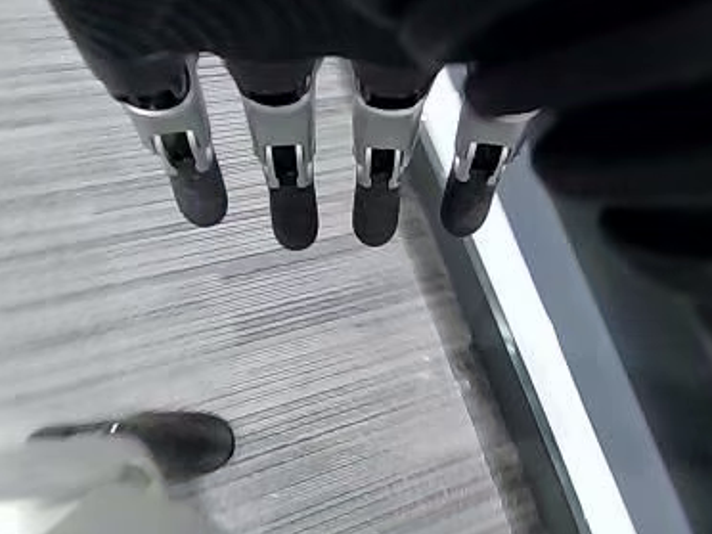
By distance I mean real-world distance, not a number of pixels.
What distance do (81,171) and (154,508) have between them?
0.45 meters

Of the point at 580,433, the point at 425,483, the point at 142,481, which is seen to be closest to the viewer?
the point at 142,481

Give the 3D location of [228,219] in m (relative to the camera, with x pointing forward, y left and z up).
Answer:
(0.612, 0.130, 0.048)

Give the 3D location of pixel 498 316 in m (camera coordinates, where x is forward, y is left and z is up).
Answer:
(0.571, -0.135, -0.048)

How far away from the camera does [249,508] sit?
529 millimetres

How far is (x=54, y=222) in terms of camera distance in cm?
56.9

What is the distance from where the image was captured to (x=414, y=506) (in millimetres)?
563

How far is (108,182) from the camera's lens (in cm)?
59.4

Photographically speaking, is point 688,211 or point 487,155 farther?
point 487,155

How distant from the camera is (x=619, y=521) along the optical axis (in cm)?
46.7

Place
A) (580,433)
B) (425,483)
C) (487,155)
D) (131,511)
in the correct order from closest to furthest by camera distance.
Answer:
(487,155) < (131,511) < (580,433) < (425,483)

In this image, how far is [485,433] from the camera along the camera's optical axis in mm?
603

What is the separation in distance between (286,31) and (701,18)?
0.153 ft

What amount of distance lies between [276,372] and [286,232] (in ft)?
1.36

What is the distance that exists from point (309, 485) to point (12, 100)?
478mm

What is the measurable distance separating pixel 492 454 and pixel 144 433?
338 millimetres

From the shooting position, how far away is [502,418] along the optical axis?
612 millimetres

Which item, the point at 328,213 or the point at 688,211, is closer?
the point at 688,211

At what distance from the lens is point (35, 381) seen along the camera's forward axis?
0.52m

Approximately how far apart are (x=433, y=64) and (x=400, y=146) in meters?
0.07

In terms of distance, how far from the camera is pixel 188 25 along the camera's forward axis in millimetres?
78

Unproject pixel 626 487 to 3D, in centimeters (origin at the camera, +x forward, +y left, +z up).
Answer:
(48.3, -21.9, -17.9)

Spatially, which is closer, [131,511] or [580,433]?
[131,511]
